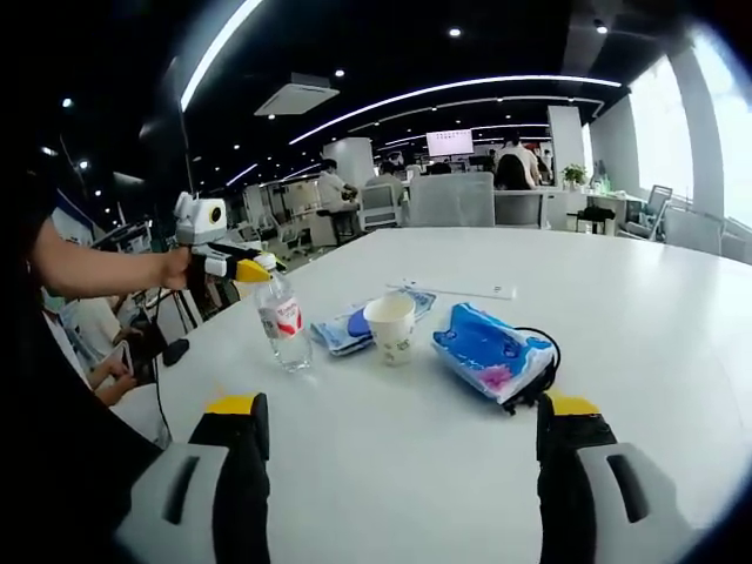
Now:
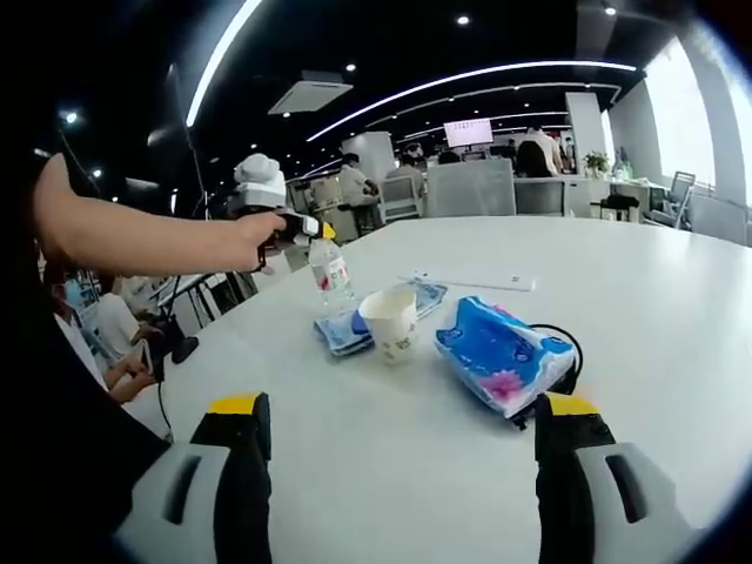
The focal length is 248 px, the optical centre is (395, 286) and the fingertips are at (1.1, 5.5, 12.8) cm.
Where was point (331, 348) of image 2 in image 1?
[330, 349]
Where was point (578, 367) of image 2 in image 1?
[557, 362]
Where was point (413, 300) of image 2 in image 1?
[413, 306]
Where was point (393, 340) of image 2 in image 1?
[394, 341]
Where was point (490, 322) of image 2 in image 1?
[481, 325]
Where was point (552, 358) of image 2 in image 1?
[536, 353]
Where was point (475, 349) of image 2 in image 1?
[469, 348]
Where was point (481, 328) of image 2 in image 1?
[473, 330]
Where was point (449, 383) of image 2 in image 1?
[446, 378]
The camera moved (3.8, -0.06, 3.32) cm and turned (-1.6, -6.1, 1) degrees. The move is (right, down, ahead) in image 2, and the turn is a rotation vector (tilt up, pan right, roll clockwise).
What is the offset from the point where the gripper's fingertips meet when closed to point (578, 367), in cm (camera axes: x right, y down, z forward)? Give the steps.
Same point in image 1: (557, 362)
Lens distortion: too large to triangulate
Depth by eye ~ 21.1 cm
Right of the camera ~ 20.6 cm
Down from the camera ~ 9.1 cm
From the fingertips = (right, down, depth) - fingertips = (20.6, 9.1, 21.1) - (1.1, 5.5, 12.8) = (19.5, 3.6, 8.3) cm
Between the fingers? no
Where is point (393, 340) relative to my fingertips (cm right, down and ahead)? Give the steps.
Same point in image 1: (394, 341)
Lens distortion: small
Without the rotation = (394, 341) rotated by (1.6, 6.1, -1) degrees = (421, 334)
Parallax in x = 421 - 393 = 28 px
Pixels from centre = 421 - 395 = 26 px
Depth = (focal length * move right - pixels from centre * move ahead) / parallax = (248 * 3.8 - 26 * 3.32) / 28 = (942.4 - 86.32) / 28 = 856.08 / 28 = 30.6 cm
Right of the camera = (x - centre x) * depth / focal length = (393 - 395) * 30.6 / 248 = -0.2 cm
Down from the camera = (y - centre y) * depth / focal length = (340 - 286) * 30.6 / 248 = 6.7 cm
From the fingertips = (right, down, depth) - fingertips = (-0.2, 6.7, 30.6) - (1.1, 5.5, 12.8) = (-1.3, 1.2, 17.8) cm
Between the fingers? no
